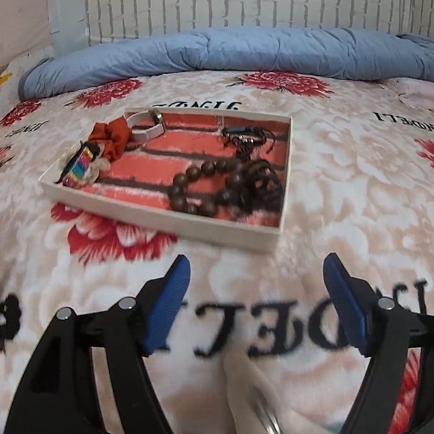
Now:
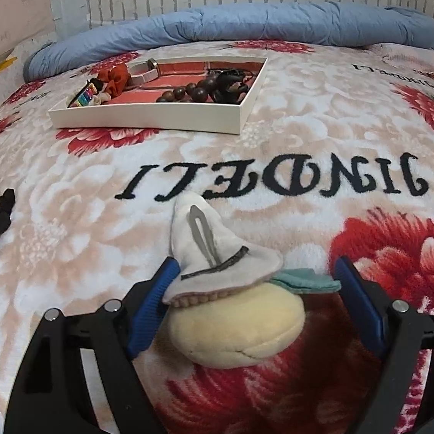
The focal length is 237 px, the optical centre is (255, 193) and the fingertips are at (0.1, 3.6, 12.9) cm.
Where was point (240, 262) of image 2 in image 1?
out of view
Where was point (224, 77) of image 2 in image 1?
[252, 169]
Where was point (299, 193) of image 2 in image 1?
[345, 346]
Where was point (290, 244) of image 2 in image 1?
[337, 405]
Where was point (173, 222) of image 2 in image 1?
[226, 394]
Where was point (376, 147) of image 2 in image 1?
[415, 264]
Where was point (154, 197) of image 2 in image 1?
[193, 351]
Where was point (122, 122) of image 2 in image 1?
[129, 220]
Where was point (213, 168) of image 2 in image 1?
[253, 312]
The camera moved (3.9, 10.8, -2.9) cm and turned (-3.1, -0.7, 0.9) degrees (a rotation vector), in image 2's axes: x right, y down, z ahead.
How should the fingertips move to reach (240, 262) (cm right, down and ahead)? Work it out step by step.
Match in image 1: out of view, so can't triangulate
Estimated depth ≈ 9.7 cm
Right of the camera = (x − centre x) × depth ÷ focal length = (240 − 255) × 9.7 ÷ 237 = -0.6 cm
Down from the camera = (y − centre y) × depth ÷ focal length = (262 − 193) × 9.7 ÷ 237 = 2.8 cm
Offset = (right, down, depth) − fingertips = (-0.6, 2.8, 9.7) − (0.1, 3.6, 12.9) = (-0.7, -0.8, -3.2) cm
Between the fingers? maybe
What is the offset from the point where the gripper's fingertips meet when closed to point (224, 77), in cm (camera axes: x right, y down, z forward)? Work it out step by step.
Match in image 1: (252, 169)
Lens distortion: too large to triangulate
Estimated depth ≈ 26.0 cm
Right of the camera ≈ -3.8 cm
Down from the camera ≈ -14.1 cm
Offset = (right, down, depth) − fingertips = (-3.8, -14.1, 26.0) − (0.1, 3.6, 12.9) = (-3.9, -17.7, 13.1) cm
Between the fingers? no
